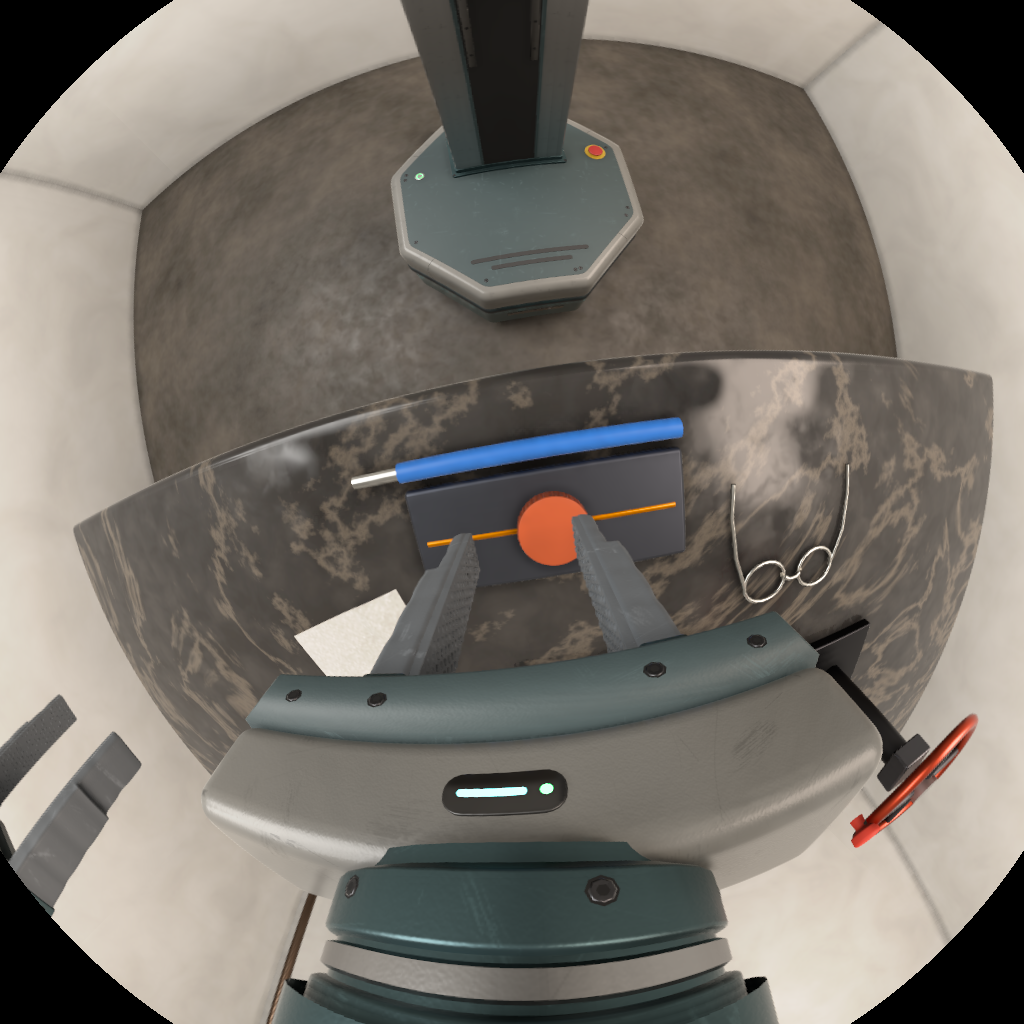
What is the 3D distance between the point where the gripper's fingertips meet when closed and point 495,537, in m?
0.081

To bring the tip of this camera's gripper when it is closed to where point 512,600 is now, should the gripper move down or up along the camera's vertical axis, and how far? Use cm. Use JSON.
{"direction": "down", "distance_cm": 5.9}

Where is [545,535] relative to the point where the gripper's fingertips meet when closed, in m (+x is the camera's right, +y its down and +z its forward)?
(0.017, -0.001, 0.060)

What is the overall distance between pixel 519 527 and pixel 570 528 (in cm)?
3.7

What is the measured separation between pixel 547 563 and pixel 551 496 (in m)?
0.051

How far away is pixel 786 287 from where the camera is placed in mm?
823

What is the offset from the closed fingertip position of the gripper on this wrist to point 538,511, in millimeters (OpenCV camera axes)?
(12, -18, 55)

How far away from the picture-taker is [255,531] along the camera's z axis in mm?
304

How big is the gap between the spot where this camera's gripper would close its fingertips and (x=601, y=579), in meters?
0.083

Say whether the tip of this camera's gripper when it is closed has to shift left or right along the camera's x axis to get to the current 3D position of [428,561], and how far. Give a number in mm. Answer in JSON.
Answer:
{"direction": "left", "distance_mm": 75}

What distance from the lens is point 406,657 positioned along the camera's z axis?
100 millimetres

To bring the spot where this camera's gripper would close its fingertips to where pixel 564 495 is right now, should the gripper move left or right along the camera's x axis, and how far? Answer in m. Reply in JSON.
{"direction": "right", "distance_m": 0.031}

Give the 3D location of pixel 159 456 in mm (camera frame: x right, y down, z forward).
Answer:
(-1464, -231, 1029)

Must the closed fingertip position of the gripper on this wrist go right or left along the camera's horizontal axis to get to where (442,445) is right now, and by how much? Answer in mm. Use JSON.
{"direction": "left", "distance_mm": 61}

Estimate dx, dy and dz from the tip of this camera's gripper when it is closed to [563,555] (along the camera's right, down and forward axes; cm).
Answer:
(3.1, 1.4, 6.5)

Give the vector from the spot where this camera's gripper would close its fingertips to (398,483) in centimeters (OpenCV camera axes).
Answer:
(-9.8, -4.1, 8.0)

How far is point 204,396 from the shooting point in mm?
965

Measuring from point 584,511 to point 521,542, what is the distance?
51mm

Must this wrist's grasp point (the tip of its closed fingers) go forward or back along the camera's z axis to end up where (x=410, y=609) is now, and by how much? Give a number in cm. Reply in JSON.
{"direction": "back", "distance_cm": 7.8}

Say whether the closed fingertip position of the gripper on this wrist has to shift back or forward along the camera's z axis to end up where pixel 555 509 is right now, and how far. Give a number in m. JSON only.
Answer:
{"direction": "forward", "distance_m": 0.055}
